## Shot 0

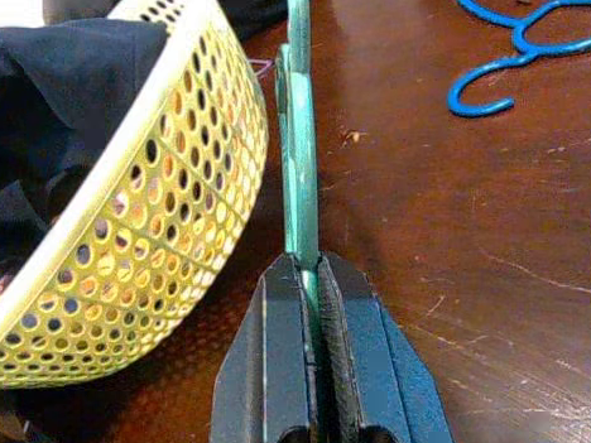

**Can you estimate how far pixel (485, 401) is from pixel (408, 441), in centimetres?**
12.1 cm

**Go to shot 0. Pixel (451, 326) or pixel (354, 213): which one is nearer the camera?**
pixel (451, 326)

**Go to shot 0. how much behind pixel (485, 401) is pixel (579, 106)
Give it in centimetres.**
8.3 cm

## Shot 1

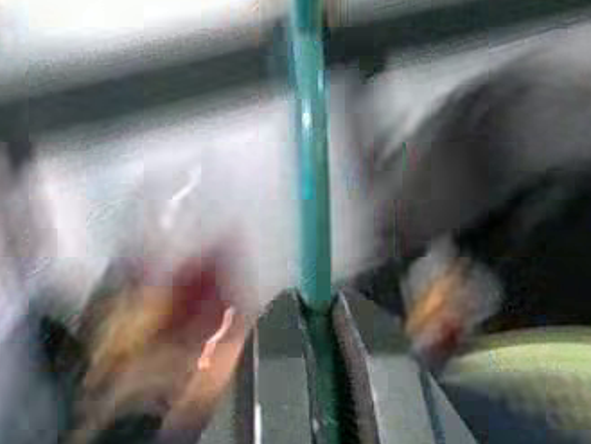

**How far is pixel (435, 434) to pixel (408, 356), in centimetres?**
1.2 cm

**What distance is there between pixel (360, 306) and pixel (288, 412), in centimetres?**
2.3 cm

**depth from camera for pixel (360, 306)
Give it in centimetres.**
9.9 cm

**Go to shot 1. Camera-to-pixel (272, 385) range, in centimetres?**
8.3 cm

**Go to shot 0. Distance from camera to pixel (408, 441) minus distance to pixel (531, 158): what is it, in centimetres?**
-18.1 cm

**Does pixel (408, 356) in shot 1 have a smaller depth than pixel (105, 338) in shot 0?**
yes

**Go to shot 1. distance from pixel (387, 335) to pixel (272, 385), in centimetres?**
1.8 cm

